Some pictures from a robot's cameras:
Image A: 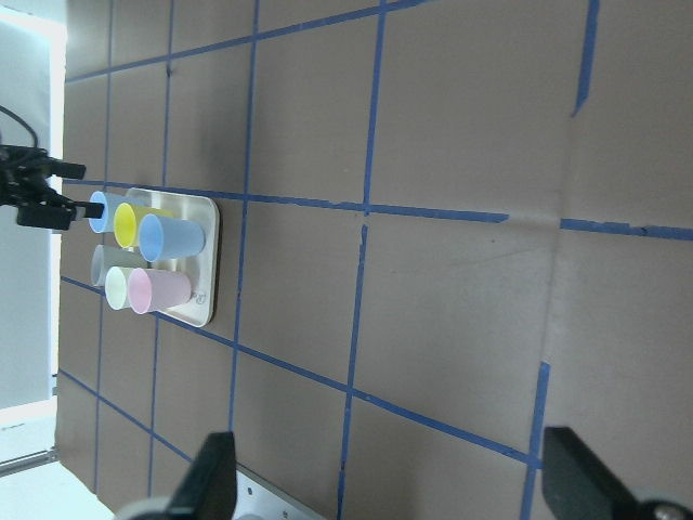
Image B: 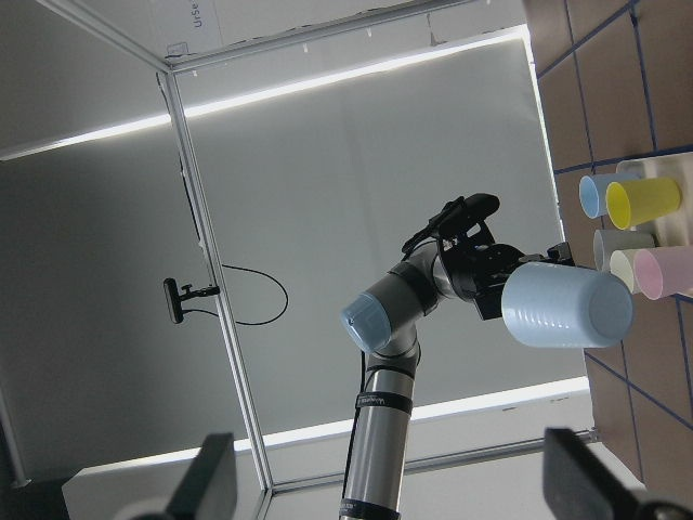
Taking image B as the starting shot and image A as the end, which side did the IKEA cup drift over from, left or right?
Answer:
Right
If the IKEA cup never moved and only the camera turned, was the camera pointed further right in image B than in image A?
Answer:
No
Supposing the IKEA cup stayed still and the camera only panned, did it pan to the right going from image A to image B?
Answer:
No
